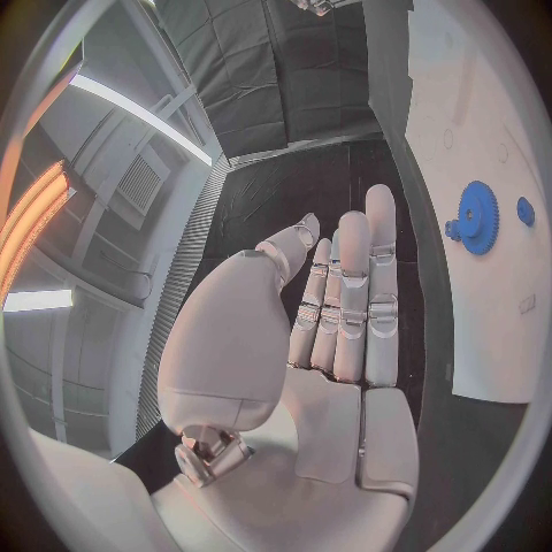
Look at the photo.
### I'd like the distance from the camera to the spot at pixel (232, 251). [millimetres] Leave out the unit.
1026

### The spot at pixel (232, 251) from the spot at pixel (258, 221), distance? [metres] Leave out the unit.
0.24

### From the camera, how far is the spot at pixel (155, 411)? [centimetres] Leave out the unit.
76

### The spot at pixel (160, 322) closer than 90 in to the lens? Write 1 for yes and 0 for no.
1

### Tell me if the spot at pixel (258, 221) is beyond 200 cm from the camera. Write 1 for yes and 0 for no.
0

